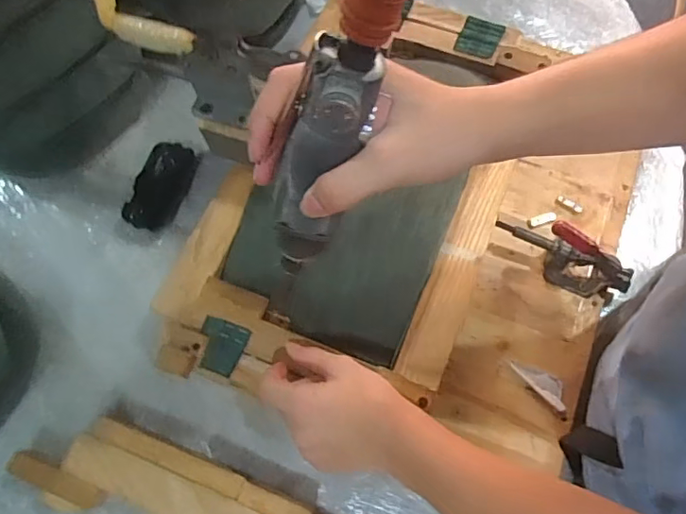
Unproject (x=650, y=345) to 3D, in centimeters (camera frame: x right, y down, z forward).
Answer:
(20.7, 5.9, 35.7)

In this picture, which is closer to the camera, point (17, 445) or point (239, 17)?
point (17, 445)

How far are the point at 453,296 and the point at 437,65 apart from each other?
283mm

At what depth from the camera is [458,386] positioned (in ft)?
1.771

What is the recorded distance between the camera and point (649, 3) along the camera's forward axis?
1.764 meters

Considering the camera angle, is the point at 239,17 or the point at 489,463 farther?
the point at 239,17

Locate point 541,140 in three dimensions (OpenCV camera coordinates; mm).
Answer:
(123, -72, 328)

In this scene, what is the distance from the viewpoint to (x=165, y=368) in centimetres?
48.4

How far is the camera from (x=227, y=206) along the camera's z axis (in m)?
0.569

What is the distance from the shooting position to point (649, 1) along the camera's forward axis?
1762 mm

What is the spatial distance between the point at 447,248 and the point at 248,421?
0.277 meters

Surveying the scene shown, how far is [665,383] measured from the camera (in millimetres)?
334

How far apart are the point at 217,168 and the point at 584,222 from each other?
1.415 feet

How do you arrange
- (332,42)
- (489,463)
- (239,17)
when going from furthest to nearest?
(239,17), (489,463), (332,42)

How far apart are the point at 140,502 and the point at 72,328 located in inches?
8.45

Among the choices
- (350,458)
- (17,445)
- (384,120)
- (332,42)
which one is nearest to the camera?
(332,42)

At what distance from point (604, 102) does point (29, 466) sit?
561 mm

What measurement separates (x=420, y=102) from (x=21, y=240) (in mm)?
531

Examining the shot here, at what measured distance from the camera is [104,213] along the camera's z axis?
637 mm

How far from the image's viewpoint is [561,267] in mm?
579

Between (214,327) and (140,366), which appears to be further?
(140,366)

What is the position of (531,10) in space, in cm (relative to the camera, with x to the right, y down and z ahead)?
(25.5, -33.3, 72.0)

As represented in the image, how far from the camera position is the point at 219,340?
1.683 ft
